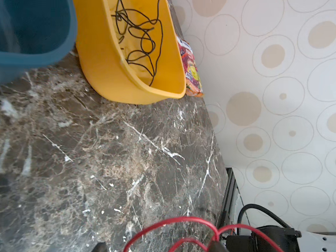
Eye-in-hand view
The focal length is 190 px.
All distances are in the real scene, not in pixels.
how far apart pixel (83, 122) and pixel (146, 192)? 12.4 centimeters
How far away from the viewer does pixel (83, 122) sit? 20.2 centimeters
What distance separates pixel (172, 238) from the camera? 28.3 centimeters
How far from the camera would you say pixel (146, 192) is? 26.0 centimeters
